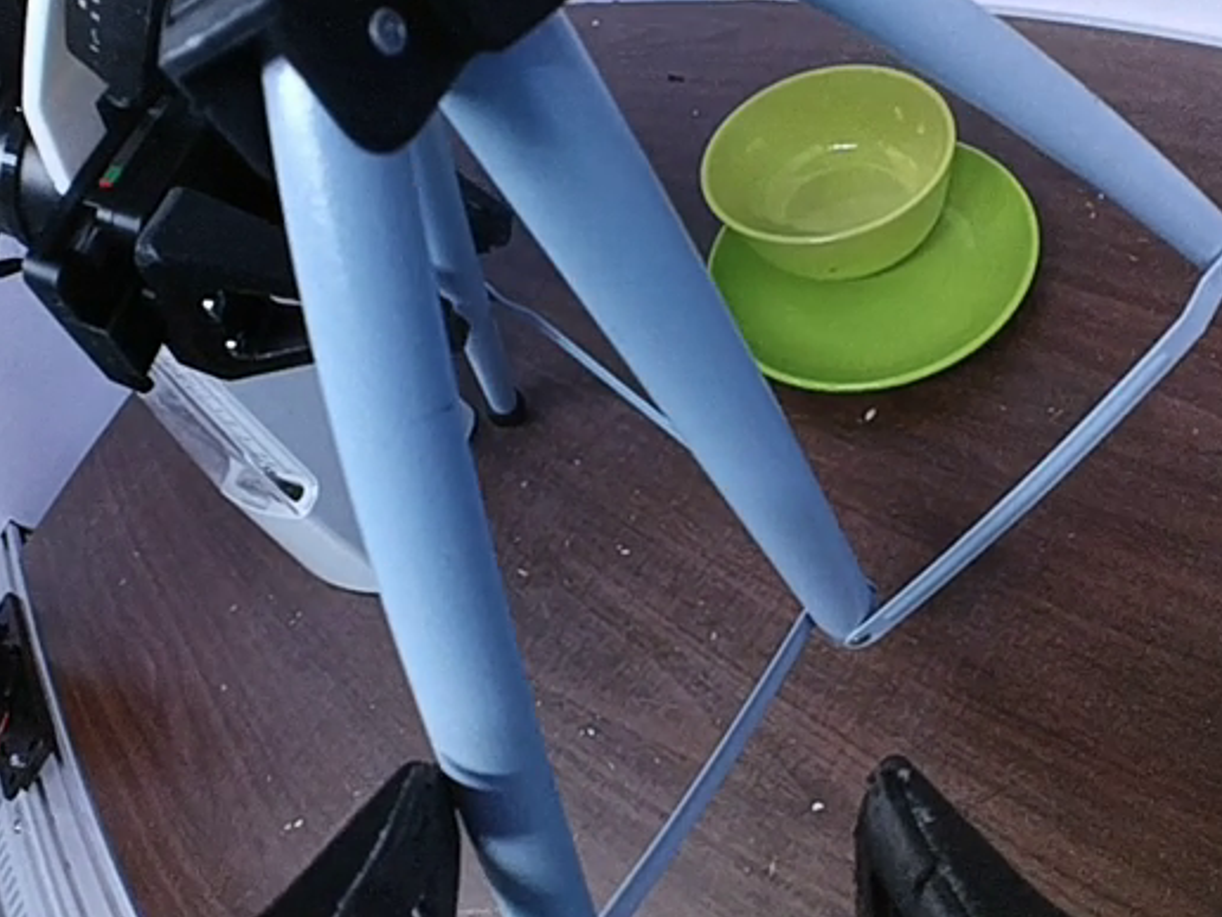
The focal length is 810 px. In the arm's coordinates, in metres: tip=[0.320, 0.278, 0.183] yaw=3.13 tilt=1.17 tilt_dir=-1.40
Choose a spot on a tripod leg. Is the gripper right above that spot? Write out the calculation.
Tripod leg: at (349, 200)
Going straight down, the gripper lands at: (870, 877)
Error right in the image ~ -0.001 m
Error up in the image ~ 0.040 m
Image right, in the arm's axes = (cos(yaw), sin(yaw)) = (cos(3.13), sin(3.13)) = (-1.000, 0.012)
Image up, in the arm's axes = (-sin(yaw), cos(yaw)) = (-0.012, -1.000)
Move = error right * image right + error up * image up = -0.001 * (-1.000, 0.012) + 0.040 * (-0.012, -1.000) = (0.001, -0.040) m
Target = tip + move = (0.320, 0.278) + (0.001, -0.040) = (0.321, 0.238) m
Length of the move = sqrt(0.001**2 + (-0.040)**2) = 0.040 m
Lined up (within 0.02 m)? 0.040 >= 0.02, so no
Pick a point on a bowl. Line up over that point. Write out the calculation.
Bowl: at (827, 169)
Going straight down, the gripper lands at: (870, 877)
Error right in the image ~ 0.037 m, after correcting for the viewing angle (in raw pixels, the point is left of the landing spot)
Error up in the image ~ 0.301 m
Image right, in the arm's axes = (cos(yaw), sin(yaw)) = (cos(3.13), sin(3.13)) = (-1.000, 0.012)
Image up, in the arm's axes = (-sin(yaw), cos(yaw)) = (-0.012, -1.000)
Move = error right * image right + error up * image up = 0.037 * (-1.000, 0.012) + 0.301 * (-0.012, -1.000) = (-0.041, -0.301) m
Target = tip + move = (0.320, 0.278) + (-0.041, -0.301) = (0.279, -0.023) m
Length of the move = sqrt((-0.041)**2 + (-0.301)**2) = 0.304 m
Lined up before moving (within 0.02 m)? 0.304 >= 0.02, so no
